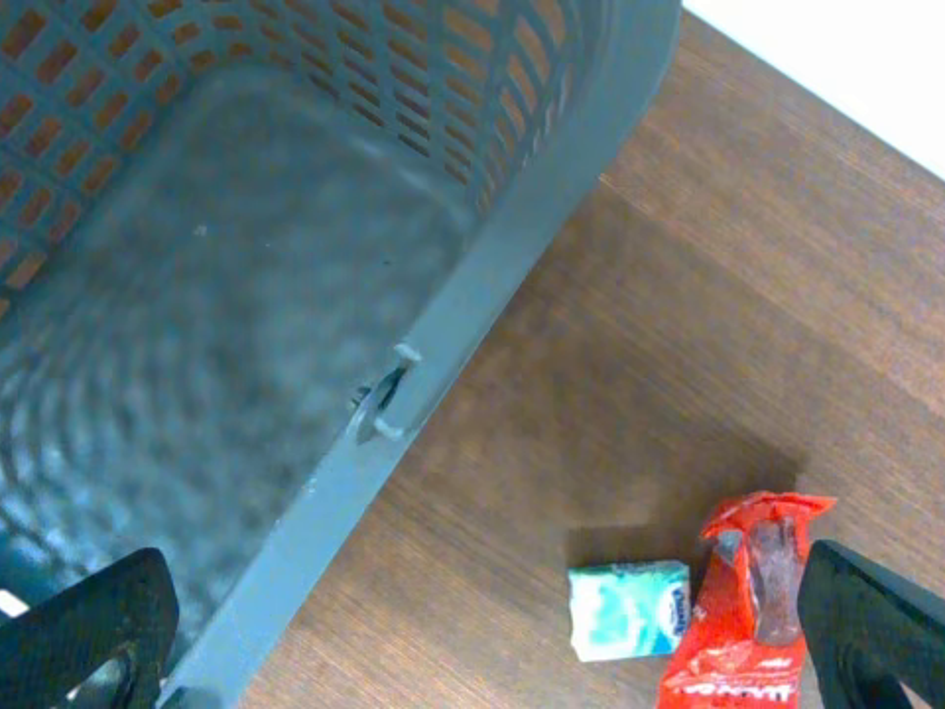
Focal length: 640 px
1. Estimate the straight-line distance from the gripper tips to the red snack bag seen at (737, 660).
I'd put it at 33.9 cm.
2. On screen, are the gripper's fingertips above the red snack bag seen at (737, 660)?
Yes.
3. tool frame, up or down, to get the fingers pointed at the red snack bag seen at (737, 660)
Shift down.
